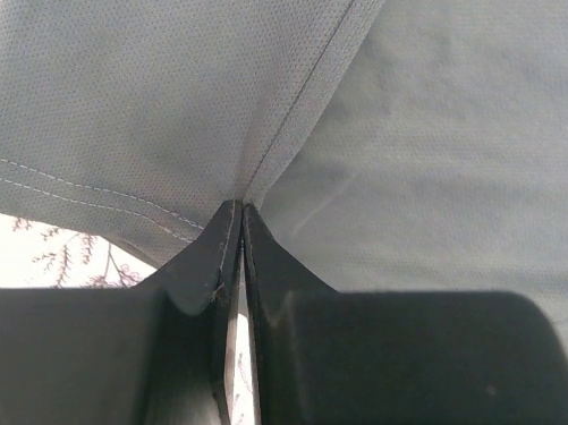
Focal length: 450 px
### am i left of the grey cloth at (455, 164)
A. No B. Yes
B. Yes

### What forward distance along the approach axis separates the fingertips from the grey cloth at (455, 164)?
0.5 in

